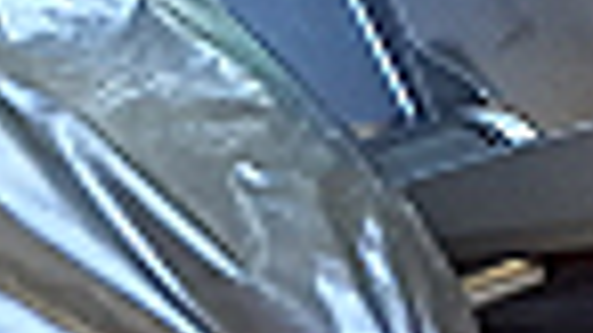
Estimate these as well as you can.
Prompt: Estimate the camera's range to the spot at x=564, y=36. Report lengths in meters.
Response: 0.564

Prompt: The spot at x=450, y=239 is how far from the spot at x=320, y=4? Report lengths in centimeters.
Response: 36.0

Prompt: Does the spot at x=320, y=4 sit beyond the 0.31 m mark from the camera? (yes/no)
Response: Yes

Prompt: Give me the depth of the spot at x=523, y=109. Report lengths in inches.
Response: 21.0

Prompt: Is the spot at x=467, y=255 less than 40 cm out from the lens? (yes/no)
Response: Yes

